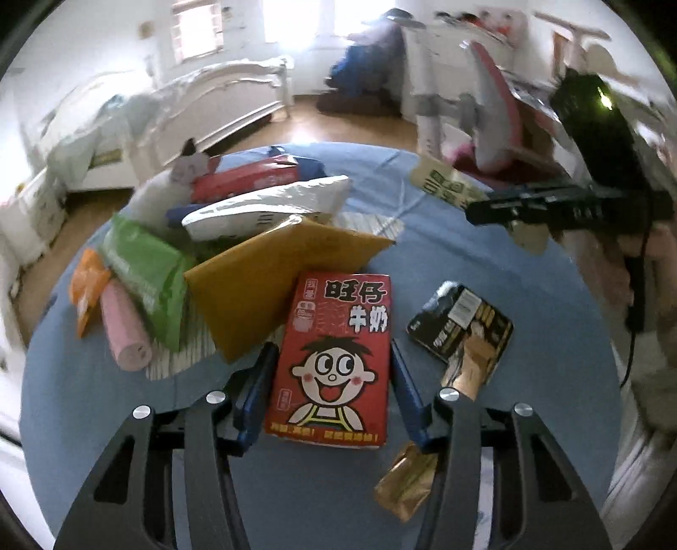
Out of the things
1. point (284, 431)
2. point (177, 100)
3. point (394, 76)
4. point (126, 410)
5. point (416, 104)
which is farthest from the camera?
point (394, 76)

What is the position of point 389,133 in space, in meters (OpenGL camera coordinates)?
(0.461, 1.224, -1.847)

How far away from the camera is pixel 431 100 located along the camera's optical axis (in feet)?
1.91

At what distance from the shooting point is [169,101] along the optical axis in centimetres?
91.8

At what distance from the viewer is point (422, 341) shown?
0.478 ft

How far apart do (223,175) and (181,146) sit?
152.5cm

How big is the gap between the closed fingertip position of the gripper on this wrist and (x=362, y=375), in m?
0.03

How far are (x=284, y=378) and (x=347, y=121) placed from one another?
2493 mm

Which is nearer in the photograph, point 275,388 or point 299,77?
point 275,388

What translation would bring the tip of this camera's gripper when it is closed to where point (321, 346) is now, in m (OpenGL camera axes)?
(-0.005, 0.008, 0.022)

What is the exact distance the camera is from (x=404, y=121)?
6.894 ft

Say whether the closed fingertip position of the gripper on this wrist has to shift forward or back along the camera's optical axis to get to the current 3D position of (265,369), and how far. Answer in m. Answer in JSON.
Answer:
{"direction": "back", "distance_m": 0.034}

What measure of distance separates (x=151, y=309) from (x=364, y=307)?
12.4 centimetres

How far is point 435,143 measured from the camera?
2.302ft

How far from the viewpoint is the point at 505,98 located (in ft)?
1.24

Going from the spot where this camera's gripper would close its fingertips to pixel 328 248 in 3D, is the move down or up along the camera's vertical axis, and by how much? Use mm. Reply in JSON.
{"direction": "up", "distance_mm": 53}

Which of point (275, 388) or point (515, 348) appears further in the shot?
point (515, 348)

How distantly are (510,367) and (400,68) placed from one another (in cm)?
283.3

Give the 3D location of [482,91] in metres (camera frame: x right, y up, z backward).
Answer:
(0.360, 0.463, -0.420)

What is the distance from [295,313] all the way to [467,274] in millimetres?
140

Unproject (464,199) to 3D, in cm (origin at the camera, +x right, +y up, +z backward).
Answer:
(9.8, 6.3, -17.0)

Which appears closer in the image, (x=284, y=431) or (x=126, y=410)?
(x=284, y=431)

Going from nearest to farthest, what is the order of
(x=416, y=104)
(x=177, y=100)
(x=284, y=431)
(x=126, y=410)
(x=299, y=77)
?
1. (x=284, y=431)
2. (x=126, y=410)
3. (x=416, y=104)
4. (x=177, y=100)
5. (x=299, y=77)

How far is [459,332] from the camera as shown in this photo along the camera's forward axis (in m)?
0.15

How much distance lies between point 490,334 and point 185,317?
20.5 centimetres

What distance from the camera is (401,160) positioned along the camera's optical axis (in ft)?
0.96

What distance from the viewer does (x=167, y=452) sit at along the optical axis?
0.06m
